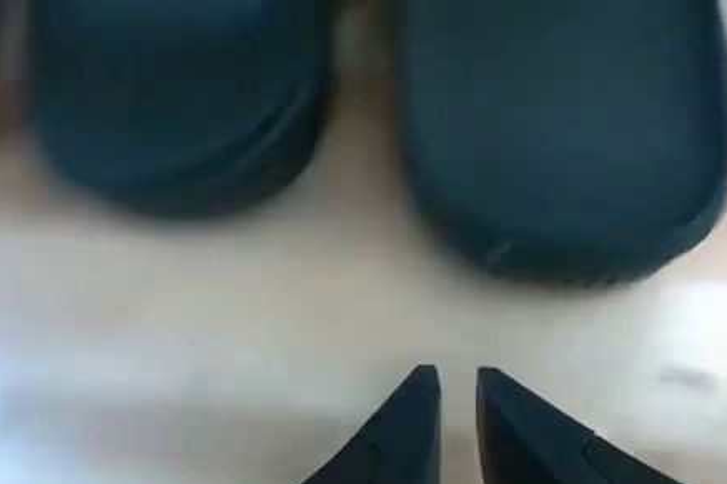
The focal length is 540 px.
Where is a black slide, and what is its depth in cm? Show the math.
Location: (178, 85)
Edge pixels: (30, 108), (325, 108)
Apparent span = 325 - 30 = 295 px
Physical span ≈ 7.8 cm
Distance from the camera = focal length × physical span / apparent span = 540 × 7.8 / 295 = 14.3 cm
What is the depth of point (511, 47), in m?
0.135
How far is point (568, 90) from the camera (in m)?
0.132
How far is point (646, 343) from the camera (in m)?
0.133
